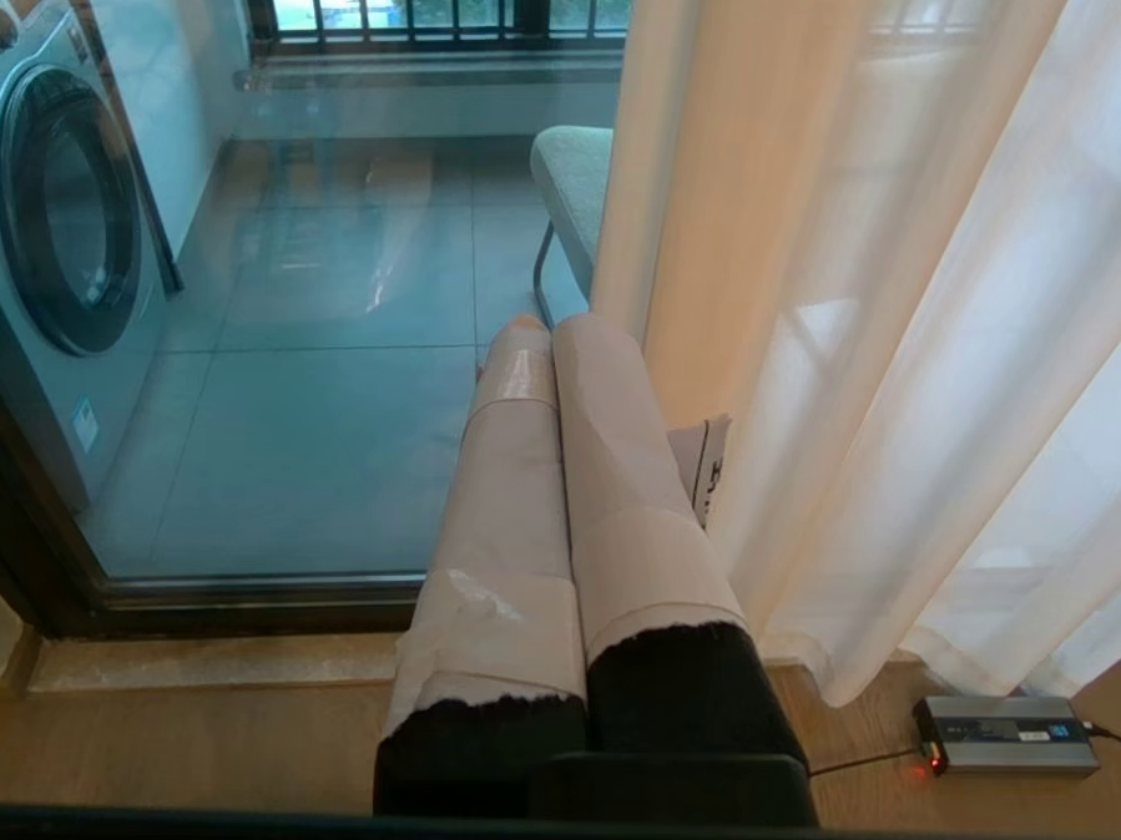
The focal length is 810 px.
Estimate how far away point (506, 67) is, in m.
0.69
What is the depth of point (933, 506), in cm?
91.5
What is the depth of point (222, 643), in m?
1.30
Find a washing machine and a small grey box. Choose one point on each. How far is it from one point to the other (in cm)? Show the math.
Washing machine: pixel (0, 206), depth ≈ 79.1 cm
Small grey box: pixel (1009, 733), depth ≈ 118.3 cm
Offset in the image plane ≈ 142.4 cm
Depth offset = 118.3 − 79.1 = 39.2 cm
Total distance = √(offset in the image plane² + depth offset²) = √(142.4² + 39.2²) = 147.7 cm
